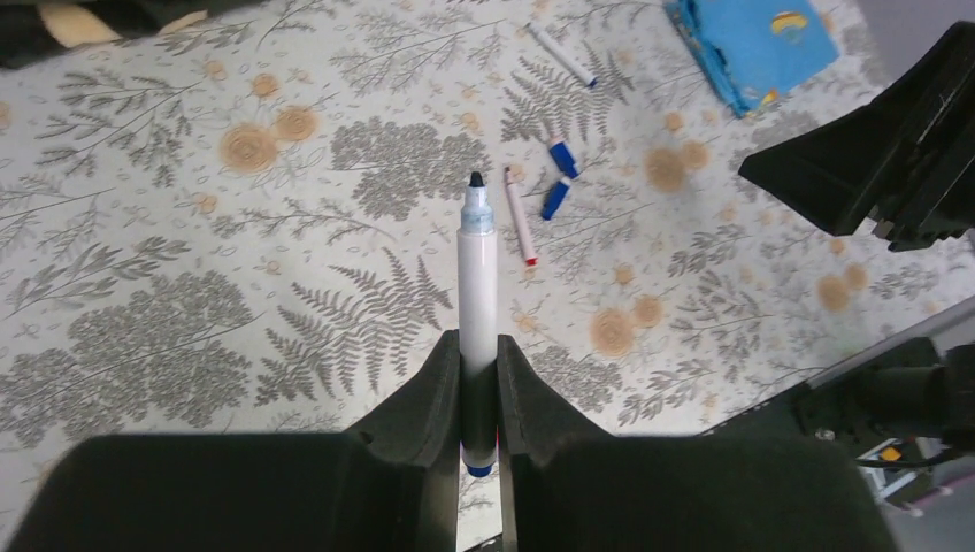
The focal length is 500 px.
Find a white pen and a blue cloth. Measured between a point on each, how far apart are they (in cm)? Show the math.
White pen: pixel (475, 235), depth ≈ 10.6 cm
Blue cloth: pixel (760, 45), depth ≈ 51.9 cm
Difference across the image ≈ 37.7 cm
Depth difference = 51.9 − 10.6 = 41.3 cm
Distance = √(difference across the image² + depth difference²) = √(37.7² + 41.3²) = 55.9 cm
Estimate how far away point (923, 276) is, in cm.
54.3
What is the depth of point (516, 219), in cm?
41.4
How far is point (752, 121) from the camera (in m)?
0.518
